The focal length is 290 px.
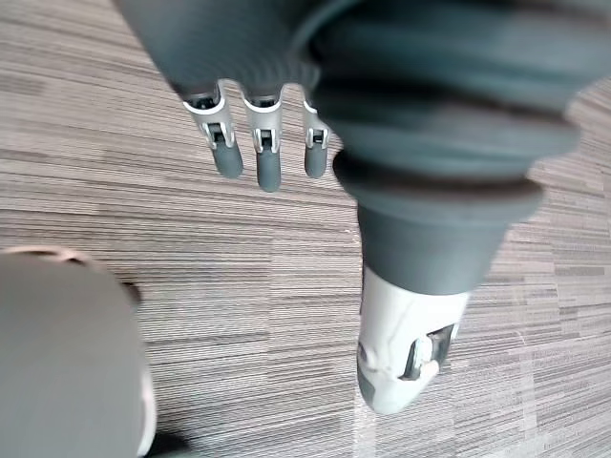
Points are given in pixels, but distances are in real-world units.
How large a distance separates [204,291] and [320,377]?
0.291 metres

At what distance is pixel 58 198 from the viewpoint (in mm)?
463

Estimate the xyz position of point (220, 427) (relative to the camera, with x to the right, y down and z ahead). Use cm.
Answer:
(-16.7, 33.9, 51.7)

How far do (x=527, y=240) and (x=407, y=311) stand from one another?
976 mm

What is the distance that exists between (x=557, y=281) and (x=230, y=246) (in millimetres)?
959

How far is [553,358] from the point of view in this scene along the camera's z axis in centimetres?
82.8

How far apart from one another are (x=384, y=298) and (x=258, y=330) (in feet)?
1.690

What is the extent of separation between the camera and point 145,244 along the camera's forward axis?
1.639 ft

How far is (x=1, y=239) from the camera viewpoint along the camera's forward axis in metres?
0.425

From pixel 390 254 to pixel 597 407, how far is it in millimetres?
1289

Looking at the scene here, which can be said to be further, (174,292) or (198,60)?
(174,292)

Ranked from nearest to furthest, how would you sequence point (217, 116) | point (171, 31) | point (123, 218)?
1. point (171, 31)
2. point (217, 116)
3. point (123, 218)

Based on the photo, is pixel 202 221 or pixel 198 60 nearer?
pixel 198 60

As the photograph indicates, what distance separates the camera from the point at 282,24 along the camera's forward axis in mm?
56

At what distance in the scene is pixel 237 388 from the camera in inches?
21.03

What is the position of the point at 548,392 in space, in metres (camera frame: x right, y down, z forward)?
(0.654, 0.431, 0.802)

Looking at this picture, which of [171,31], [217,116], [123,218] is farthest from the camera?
[123,218]

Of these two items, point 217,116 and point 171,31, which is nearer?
point 171,31

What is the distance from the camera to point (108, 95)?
501 mm

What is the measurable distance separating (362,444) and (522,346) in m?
0.521

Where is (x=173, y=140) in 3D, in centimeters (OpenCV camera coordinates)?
(-25.7, -17.8, 53.0)

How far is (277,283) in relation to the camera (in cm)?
58.0

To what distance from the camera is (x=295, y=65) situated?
0.066 m
